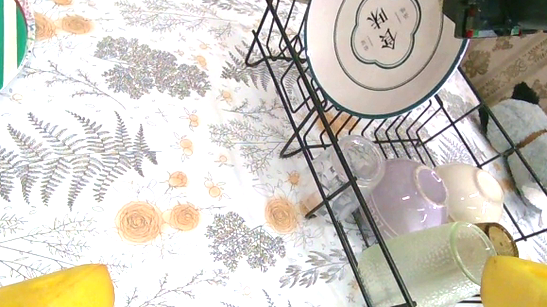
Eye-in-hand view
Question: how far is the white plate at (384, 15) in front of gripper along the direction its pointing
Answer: 0.351 metres

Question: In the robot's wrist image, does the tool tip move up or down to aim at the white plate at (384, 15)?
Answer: up

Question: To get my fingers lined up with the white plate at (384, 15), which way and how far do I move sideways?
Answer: right 0.102 metres

